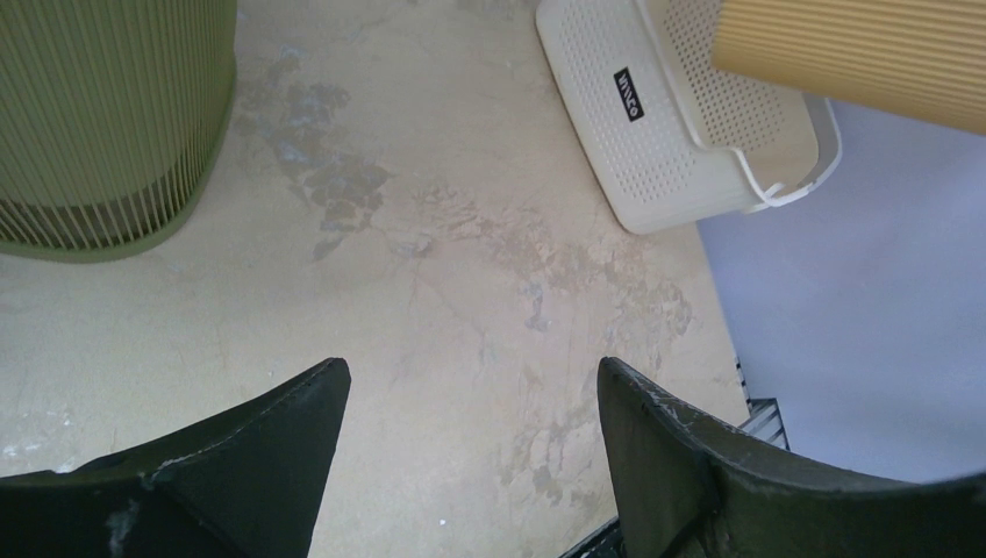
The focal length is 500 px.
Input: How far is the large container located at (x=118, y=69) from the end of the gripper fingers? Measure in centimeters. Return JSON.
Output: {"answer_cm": 18.4}
